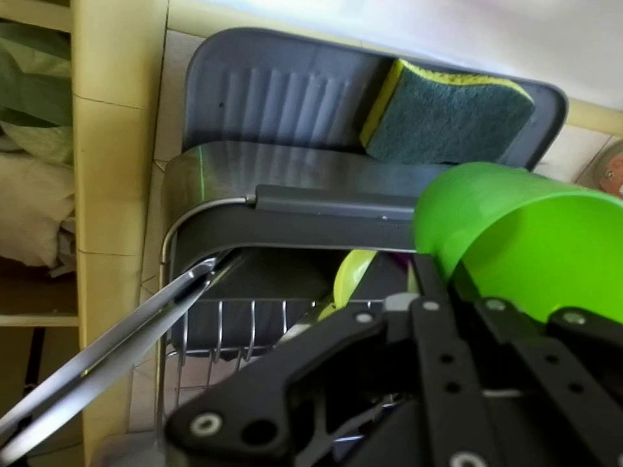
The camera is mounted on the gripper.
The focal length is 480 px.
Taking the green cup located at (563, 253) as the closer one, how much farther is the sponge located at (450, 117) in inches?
6.0 in
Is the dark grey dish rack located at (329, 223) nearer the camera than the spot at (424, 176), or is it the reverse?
the dark grey dish rack located at (329, 223)
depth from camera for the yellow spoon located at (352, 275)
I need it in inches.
11.9 in
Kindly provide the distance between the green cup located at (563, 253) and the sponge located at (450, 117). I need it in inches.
7.1 in
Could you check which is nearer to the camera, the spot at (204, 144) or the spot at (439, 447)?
the spot at (439, 447)
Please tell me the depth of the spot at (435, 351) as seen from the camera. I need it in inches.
3.8 in
